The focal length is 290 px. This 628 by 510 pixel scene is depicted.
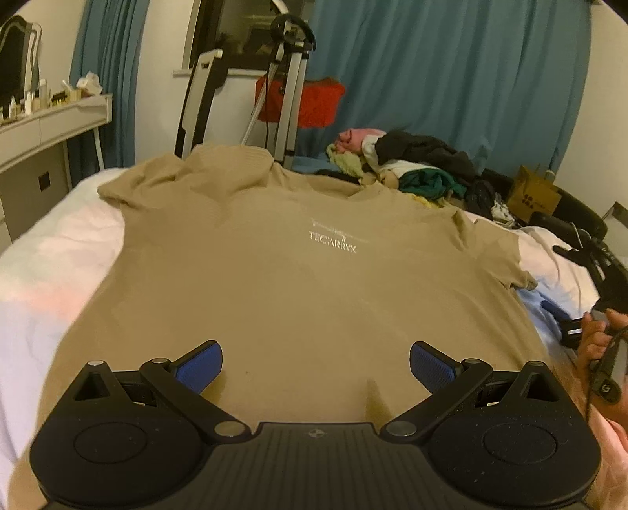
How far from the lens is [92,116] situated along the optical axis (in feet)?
3.17

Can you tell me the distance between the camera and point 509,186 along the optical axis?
1.50m

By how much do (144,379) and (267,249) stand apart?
0.847 ft

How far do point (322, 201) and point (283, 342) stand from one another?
268 millimetres

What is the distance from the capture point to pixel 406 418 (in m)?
0.06

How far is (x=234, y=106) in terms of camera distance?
4.391 feet

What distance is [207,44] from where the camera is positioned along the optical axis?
120.0 centimetres

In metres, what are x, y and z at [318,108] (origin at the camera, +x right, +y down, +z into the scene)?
(0.007, -0.625, 1.007)

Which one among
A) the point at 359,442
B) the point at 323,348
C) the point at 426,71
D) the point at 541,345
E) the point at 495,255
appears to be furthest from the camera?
the point at 426,71

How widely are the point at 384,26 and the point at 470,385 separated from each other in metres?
1.57

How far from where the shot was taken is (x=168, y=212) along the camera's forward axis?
1.134ft

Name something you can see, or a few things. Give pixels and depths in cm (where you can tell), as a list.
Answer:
- tan T-shirt (298, 274): 30.6 cm
- brown paper bag (530, 192): 130.1 cm
- white bed sheet (47, 274)
- white dresser (47, 129)
- red cloth (310, 102): 99.5 cm

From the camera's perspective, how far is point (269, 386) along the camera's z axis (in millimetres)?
204

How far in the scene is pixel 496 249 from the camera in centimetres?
44.2

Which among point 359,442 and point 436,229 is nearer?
point 359,442

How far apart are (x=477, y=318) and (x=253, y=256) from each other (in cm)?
27.2

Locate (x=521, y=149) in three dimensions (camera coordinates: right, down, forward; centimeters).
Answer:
(128.7, -76.8, 140.5)

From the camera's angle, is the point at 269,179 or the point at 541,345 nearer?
the point at 541,345
